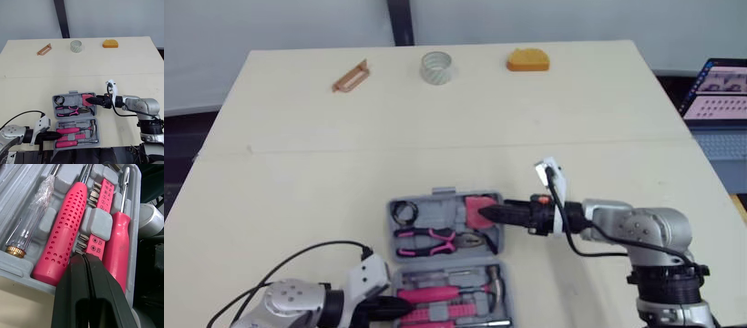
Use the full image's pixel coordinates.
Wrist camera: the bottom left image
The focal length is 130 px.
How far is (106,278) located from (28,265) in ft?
0.164

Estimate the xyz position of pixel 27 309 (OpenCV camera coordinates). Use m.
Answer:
(-0.038, 0.044, 0.090)

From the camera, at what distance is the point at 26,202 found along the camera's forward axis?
9.6 centimetres

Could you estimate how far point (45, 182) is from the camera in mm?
110

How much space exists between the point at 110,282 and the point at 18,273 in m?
0.054

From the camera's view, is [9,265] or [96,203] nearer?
[9,265]

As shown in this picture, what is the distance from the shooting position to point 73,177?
123 mm

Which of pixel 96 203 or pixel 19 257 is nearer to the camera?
pixel 19 257

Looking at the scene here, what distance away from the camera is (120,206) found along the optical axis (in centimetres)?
14.3

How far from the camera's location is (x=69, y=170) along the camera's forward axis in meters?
0.124

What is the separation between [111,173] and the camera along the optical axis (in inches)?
5.99

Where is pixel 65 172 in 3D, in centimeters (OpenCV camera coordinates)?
(-1.5, -6.8, 12.1)

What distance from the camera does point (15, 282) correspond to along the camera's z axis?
0.089 metres

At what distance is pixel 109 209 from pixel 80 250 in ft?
0.180

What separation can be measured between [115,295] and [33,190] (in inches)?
3.70

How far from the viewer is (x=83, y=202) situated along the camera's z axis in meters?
0.119

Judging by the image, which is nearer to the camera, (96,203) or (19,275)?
(19,275)
